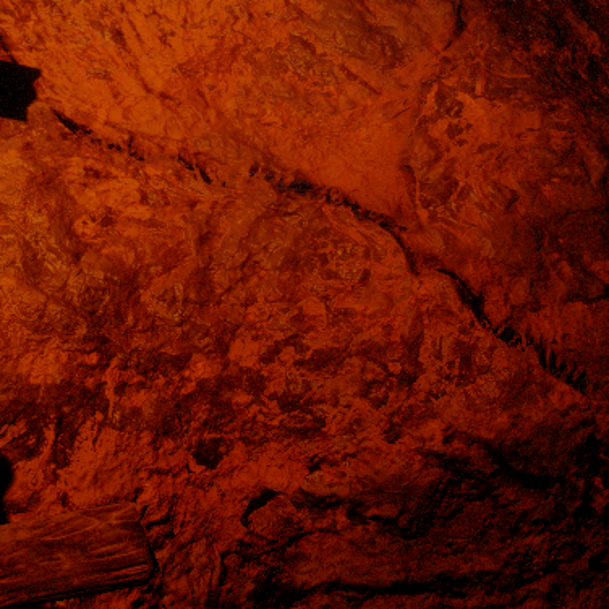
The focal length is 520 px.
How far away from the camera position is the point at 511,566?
1729 millimetres

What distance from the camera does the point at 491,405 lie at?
167 centimetres

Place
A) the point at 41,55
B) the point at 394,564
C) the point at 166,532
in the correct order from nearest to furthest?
1. the point at 166,532
2. the point at 394,564
3. the point at 41,55

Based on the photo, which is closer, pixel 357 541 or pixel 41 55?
pixel 357 541

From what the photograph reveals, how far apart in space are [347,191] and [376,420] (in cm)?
85

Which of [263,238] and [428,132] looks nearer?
[263,238]

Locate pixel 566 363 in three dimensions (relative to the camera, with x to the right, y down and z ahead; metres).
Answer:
(0.87, 0.19, 1.72)

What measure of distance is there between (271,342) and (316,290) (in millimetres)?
237

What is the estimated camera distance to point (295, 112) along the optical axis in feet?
6.89

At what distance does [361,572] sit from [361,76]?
6.17 ft

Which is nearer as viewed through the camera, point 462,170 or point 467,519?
point 467,519

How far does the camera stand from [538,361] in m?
1.69

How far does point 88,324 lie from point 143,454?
1.35ft

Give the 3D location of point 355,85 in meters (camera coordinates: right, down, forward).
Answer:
(0.22, -0.96, 2.15)

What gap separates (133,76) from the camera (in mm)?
2027

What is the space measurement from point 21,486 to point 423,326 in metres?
1.21

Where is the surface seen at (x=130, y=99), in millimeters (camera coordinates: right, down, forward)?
(-681, -809, 1973)

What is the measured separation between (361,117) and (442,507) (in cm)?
149

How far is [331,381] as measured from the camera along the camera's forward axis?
172 cm

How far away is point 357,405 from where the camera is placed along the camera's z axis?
171 centimetres

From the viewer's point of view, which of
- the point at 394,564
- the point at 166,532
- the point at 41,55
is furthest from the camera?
the point at 41,55

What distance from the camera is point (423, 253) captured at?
1.80m

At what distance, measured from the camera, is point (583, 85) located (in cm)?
218
